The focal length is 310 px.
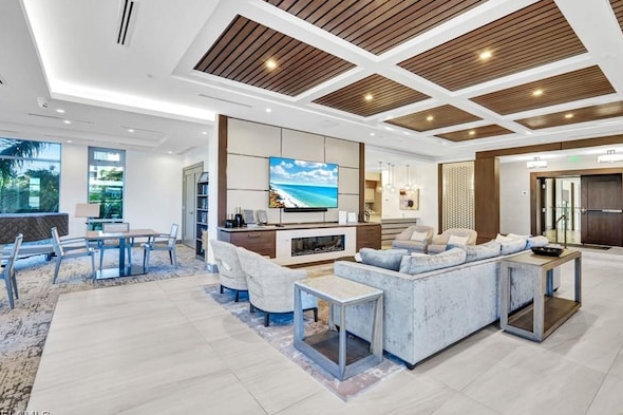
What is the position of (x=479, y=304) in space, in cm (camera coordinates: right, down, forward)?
(174, 100, 320)

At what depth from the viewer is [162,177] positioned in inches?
384

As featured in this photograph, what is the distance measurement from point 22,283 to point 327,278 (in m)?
5.34

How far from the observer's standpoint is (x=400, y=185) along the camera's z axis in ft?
39.2

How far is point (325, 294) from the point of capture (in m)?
2.54

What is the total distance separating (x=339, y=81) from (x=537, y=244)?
141 inches

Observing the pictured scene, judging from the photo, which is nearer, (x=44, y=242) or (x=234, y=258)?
(x=234, y=258)

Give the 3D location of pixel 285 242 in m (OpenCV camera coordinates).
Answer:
(-0.51, 0.69, 6.16)

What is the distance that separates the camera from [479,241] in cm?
931

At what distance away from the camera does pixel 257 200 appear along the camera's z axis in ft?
20.9

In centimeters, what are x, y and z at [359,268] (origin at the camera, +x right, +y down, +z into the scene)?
(47, 60, 304)

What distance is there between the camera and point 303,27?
3.01 m

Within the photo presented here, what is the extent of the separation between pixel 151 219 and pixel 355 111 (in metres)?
7.23

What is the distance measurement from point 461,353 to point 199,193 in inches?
282

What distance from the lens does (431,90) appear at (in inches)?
182

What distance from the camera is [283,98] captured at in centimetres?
511

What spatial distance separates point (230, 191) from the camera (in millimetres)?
6013

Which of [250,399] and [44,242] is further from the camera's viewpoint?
[44,242]

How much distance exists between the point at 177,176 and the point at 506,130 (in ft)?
30.5

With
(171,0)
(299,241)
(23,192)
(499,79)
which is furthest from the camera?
(23,192)

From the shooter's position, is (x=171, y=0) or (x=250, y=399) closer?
(x=250, y=399)

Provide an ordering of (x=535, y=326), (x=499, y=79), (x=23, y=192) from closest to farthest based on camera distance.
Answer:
1. (x=535, y=326)
2. (x=499, y=79)
3. (x=23, y=192)

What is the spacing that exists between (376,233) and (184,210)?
6.07m
